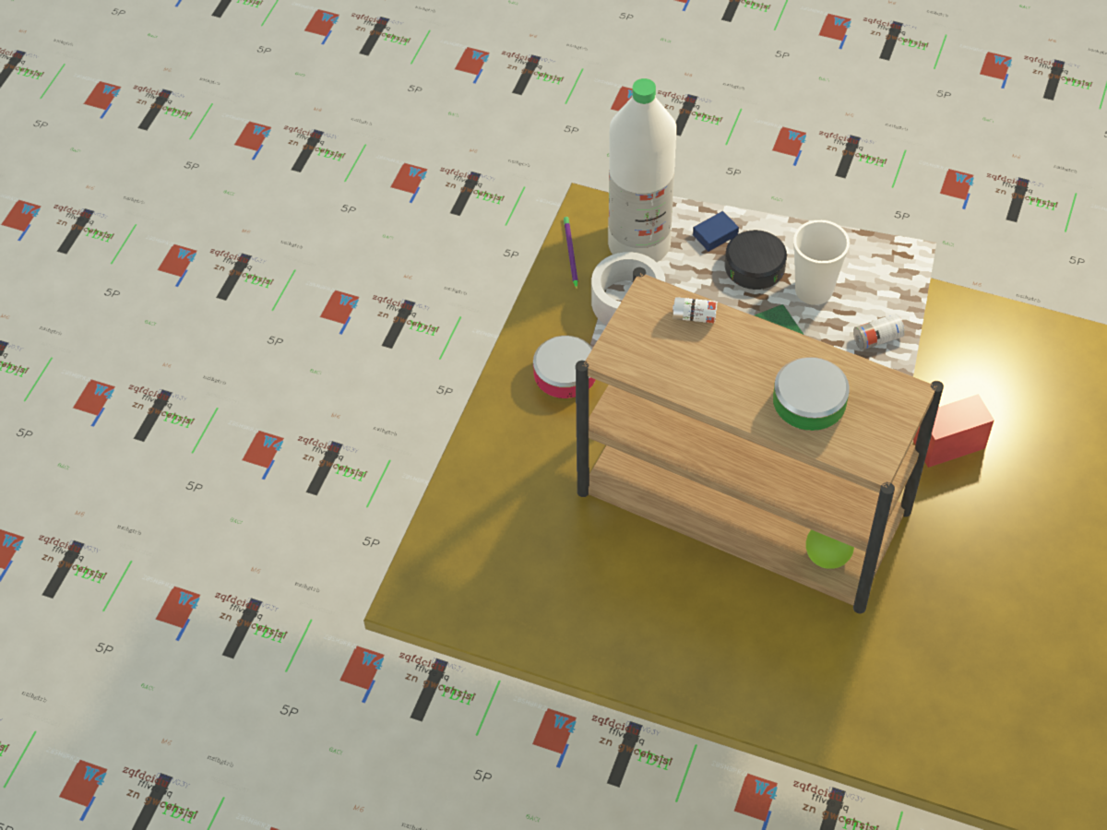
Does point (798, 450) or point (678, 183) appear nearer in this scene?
point (798, 450)

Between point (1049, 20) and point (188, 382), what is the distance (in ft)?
6.691

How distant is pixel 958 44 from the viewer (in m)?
4.213

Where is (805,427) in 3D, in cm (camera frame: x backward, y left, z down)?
(-219.4, -28.7, 1.4)

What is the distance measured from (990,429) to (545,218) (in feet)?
5.375

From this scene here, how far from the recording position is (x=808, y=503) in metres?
2.302

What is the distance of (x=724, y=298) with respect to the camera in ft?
8.735

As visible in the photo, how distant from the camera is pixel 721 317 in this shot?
90.44 inches

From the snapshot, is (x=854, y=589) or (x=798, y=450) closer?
(x=798, y=450)

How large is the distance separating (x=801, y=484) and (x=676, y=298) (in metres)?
0.271

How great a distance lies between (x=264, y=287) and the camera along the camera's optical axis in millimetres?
3864

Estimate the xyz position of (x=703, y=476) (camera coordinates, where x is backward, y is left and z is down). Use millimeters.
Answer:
(-2326, -181, 74)

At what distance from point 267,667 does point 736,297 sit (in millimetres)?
1207

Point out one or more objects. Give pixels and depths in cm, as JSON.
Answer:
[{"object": "pen", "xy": [570, 251], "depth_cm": 270.8}, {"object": "cup", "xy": [818, 260], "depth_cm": 265.5}]

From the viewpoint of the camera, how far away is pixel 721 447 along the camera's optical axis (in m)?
2.349

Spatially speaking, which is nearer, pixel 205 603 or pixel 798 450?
pixel 798 450

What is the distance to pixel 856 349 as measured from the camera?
260.9cm

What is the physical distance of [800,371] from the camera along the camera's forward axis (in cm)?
220.8
